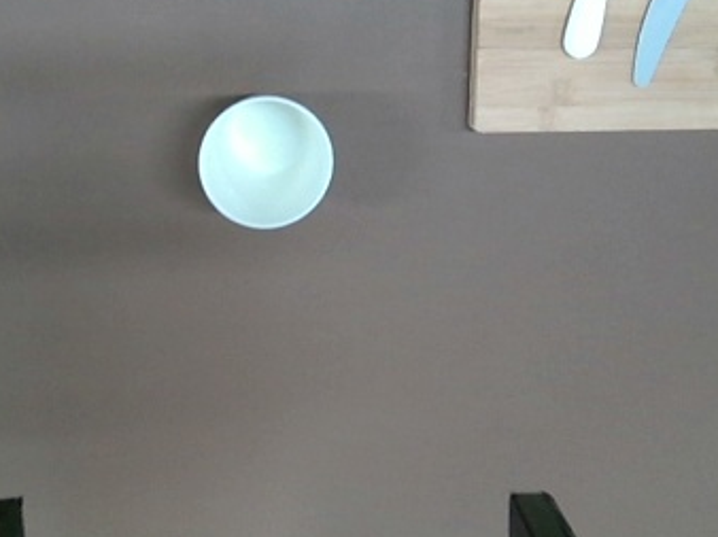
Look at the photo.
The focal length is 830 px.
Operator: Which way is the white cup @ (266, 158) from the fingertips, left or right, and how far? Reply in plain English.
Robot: The lateral shift required before the jaws line up with the white cup @ (266, 158) is 2 cm left.
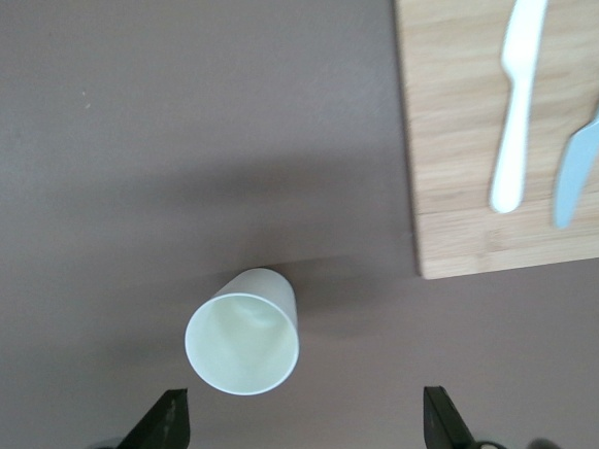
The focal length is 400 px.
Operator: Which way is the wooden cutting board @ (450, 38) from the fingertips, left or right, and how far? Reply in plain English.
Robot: The lateral shift required before the jaws line up with the wooden cutting board @ (450, 38) is 9 cm right.
